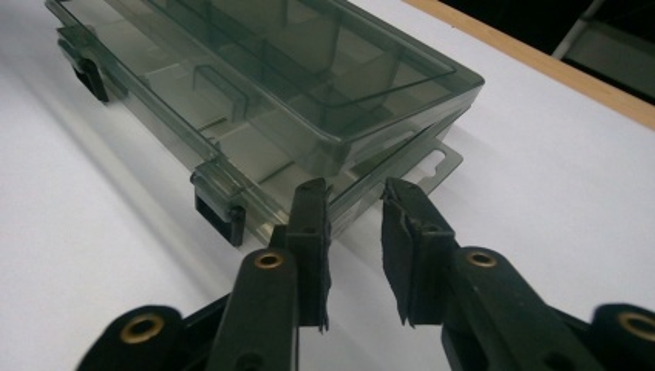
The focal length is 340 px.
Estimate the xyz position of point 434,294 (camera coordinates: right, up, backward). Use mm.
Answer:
(24, -24, -73)

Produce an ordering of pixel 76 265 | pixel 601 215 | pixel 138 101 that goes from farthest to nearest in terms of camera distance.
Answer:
1. pixel 601 215
2. pixel 138 101
3. pixel 76 265

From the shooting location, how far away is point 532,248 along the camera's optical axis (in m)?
0.173

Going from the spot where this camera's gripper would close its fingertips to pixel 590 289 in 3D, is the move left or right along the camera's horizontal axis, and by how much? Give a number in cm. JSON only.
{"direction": "right", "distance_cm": 12.1}

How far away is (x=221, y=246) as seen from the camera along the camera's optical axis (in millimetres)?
144

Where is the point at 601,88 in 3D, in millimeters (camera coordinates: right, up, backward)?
(279, 98, -339)

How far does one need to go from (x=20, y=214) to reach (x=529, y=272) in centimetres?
22.9

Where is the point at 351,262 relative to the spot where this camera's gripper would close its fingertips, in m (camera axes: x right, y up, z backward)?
(0.002, -0.028, -0.038)

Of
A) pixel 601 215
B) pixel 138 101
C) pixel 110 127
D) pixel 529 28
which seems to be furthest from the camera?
pixel 529 28

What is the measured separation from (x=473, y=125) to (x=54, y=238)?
0.787 ft

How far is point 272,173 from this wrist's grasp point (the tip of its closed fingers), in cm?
6.6

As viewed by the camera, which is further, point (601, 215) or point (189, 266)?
point (601, 215)

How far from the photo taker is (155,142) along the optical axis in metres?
0.173

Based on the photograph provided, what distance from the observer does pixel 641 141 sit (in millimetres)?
255

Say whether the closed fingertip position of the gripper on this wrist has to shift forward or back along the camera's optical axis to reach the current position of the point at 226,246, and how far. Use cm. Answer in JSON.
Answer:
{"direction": "forward", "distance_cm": 3.2}

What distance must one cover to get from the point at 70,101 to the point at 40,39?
6.7cm

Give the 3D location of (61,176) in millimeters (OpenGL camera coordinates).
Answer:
(-121, 4, -152)

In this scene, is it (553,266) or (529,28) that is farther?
(529,28)

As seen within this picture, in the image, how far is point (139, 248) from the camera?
0.138 m

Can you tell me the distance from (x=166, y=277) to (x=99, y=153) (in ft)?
0.252

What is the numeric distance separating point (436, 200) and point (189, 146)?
0.416 ft

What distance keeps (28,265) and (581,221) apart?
267mm

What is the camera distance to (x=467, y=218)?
17.8cm

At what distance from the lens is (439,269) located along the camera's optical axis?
72 mm

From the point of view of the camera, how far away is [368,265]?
151 mm

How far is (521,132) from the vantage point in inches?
9.30

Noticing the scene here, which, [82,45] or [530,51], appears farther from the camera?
[530,51]
